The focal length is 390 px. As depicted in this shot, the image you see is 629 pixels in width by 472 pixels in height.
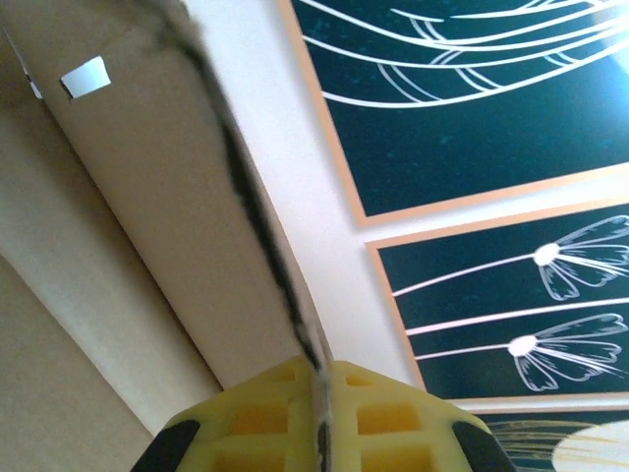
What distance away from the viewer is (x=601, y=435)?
572mm

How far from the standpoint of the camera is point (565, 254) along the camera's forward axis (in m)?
0.389

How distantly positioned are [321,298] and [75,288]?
0.307 meters

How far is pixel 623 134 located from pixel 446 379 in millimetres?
374

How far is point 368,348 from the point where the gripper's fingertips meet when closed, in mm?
455

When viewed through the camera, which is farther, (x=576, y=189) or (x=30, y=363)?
(x=576, y=189)

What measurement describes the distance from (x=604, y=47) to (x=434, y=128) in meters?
0.127

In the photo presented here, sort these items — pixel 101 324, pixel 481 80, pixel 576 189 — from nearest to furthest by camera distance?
pixel 101 324 < pixel 481 80 < pixel 576 189

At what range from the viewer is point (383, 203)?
386mm

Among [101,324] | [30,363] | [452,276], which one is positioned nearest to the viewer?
[30,363]

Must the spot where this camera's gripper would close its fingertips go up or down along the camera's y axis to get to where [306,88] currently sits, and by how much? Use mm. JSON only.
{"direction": "up", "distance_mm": 160}

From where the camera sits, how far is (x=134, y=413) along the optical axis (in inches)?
9.02

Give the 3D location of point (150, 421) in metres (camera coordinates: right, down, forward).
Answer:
(-0.100, 0.113, 0.239)

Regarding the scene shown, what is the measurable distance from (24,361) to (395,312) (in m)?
0.382

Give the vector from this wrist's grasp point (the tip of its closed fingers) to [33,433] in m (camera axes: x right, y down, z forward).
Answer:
(-0.130, 0.056, 0.084)

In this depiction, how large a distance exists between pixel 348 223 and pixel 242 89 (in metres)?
0.166

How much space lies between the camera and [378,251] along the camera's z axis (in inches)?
16.69

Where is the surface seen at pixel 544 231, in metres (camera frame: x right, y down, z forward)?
(0.227, -0.006, 0.377)

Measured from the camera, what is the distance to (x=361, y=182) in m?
0.376

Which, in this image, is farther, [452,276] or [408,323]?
[408,323]

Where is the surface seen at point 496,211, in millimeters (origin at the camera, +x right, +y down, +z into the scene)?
(177, -25, 372)

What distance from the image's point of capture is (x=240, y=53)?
0.317 metres

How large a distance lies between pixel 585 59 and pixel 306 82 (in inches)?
8.29

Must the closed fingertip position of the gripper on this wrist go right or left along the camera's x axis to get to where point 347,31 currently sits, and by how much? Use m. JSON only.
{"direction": "right", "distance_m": 0.025}

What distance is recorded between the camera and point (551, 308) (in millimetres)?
435

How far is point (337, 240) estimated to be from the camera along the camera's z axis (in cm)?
42.1
